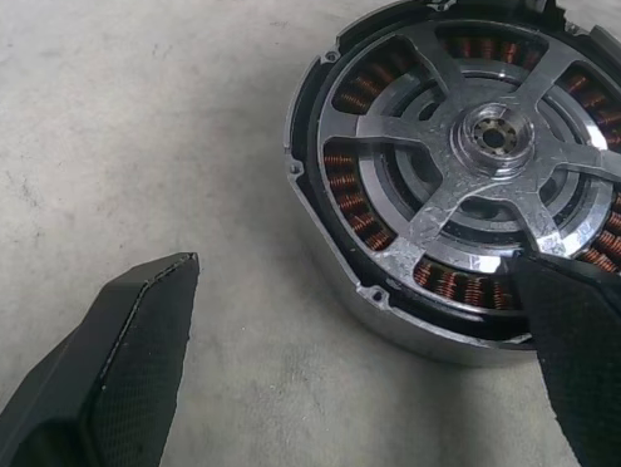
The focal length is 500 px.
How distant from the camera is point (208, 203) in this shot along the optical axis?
132 mm

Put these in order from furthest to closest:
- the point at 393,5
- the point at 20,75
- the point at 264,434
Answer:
the point at 20,75 > the point at 393,5 > the point at 264,434

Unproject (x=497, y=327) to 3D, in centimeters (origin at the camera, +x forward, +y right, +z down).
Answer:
(9.8, 3.7, 1.8)

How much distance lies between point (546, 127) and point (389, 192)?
0.132 feet

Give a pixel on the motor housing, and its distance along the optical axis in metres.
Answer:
(488,167), 0.108 metres

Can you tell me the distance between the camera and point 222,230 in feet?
0.42

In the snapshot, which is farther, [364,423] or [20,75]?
[20,75]

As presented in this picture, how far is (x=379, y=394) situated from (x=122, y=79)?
0.13 metres

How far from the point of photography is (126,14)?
17.8cm

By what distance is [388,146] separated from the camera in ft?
0.37

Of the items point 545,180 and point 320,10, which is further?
point 320,10

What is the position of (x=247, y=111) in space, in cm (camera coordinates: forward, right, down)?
(15.4, -2.0, -3.8)

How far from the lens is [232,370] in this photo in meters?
0.11

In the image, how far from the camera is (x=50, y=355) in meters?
0.07

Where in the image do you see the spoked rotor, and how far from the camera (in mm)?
[498, 138], 110 mm

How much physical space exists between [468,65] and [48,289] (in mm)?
118

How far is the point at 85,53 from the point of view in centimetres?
16.6

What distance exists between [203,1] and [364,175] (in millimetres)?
117

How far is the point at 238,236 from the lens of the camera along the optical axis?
12.7 cm
